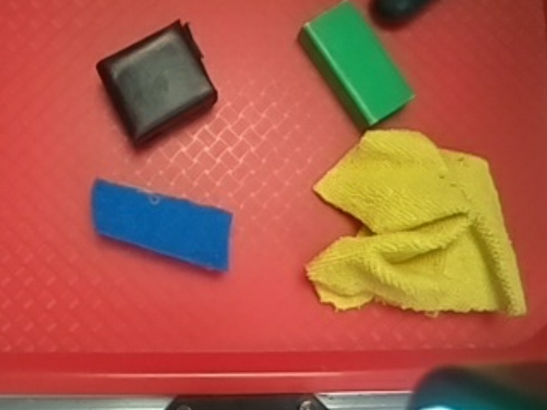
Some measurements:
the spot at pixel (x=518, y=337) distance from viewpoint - 30cm
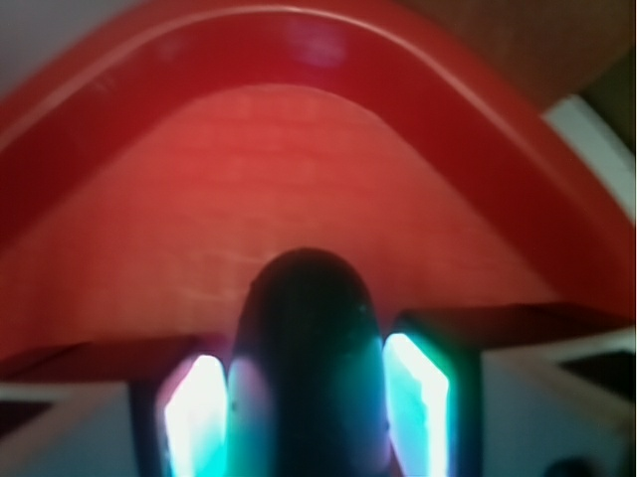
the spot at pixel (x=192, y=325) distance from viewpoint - 7cm
